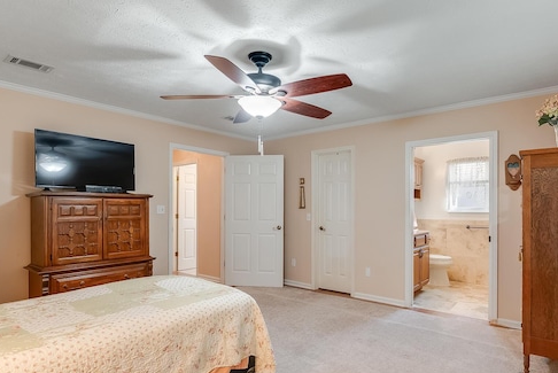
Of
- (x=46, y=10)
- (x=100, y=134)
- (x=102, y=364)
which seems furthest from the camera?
(x=100, y=134)

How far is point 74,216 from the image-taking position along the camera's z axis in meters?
3.31

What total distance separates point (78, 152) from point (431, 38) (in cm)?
346

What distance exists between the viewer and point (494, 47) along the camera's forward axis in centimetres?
249

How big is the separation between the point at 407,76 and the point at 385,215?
1945 millimetres

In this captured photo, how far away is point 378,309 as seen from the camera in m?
4.11

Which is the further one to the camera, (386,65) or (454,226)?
(454,226)

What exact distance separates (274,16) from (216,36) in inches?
19.1

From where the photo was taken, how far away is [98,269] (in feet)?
11.1

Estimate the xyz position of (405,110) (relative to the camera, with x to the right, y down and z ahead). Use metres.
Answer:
(1.57, -0.93, 4.16)

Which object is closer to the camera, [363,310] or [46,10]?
[46,10]

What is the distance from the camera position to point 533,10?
2019 mm

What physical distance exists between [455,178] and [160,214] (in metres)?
4.76

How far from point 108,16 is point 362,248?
3.78 m

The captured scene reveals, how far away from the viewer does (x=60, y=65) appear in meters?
3.00

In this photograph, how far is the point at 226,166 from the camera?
547 centimetres

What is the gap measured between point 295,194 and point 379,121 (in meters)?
1.75

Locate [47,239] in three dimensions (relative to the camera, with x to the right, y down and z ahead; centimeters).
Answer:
(-207, 48, 316)

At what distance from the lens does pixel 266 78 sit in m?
2.70

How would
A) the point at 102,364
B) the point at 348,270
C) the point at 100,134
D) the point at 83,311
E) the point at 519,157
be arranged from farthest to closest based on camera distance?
the point at 348,270, the point at 100,134, the point at 519,157, the point at 83,311, the point at 102,364

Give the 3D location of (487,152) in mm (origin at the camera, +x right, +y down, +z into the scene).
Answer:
(3432, -561, 5448)

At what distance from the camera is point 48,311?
185 cm

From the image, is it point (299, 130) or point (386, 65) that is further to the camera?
point (299, 130)
